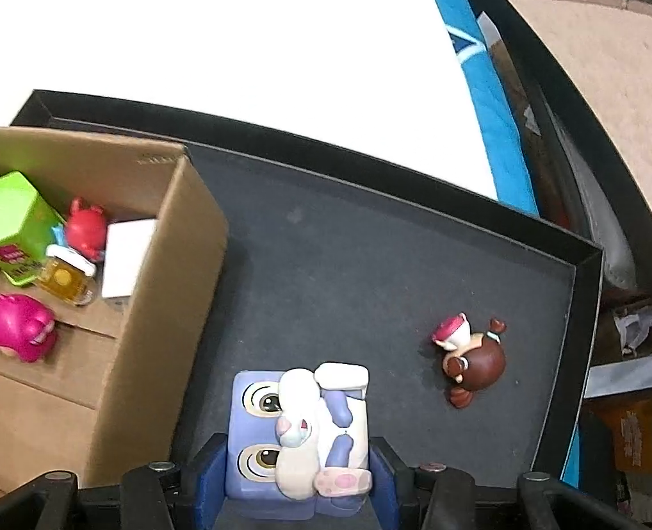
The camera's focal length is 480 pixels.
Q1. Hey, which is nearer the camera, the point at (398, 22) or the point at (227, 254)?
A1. The point at (227, 254), I think.

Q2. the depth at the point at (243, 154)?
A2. Depth: 12.3 inches.

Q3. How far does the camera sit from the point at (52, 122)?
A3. Roughly 12.9 inches from the viewpoint.

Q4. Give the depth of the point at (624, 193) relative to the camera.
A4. The depth is 12.6 inches.

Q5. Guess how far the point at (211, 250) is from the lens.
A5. 9.5 inches or so.

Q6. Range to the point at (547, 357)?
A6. The point at (547, 357) sits about 11.0 inches away.

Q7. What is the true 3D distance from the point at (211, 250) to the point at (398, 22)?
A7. The distance is about 10.1 inches.

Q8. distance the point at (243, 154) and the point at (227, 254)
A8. It comes to 2.8 inches.

